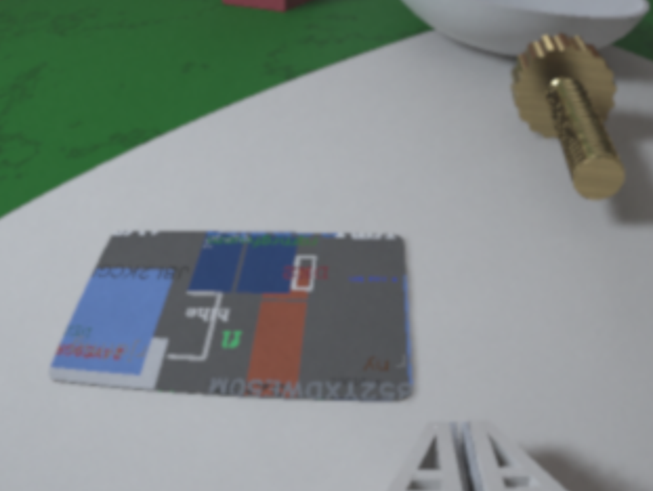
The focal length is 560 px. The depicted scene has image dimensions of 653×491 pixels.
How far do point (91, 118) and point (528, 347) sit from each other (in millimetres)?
194

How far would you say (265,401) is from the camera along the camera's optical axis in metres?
0.12

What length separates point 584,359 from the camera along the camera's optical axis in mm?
119

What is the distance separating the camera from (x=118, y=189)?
177 millimetres

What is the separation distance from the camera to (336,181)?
17.5 cm

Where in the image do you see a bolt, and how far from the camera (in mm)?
(572,110), 160 mm

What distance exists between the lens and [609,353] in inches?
4.69

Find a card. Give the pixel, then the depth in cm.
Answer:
(244,315), 13.3 cm

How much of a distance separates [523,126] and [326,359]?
0.13m

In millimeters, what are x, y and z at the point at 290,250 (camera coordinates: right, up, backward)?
(-10, -1, -150)

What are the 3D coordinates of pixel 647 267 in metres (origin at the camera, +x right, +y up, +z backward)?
(0.091, -0.006, -0.141)

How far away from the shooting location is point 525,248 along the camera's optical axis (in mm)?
149

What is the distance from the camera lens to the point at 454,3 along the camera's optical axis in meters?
0.22

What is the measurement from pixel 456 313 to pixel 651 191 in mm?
95

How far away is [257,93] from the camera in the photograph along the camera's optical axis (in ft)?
0.75
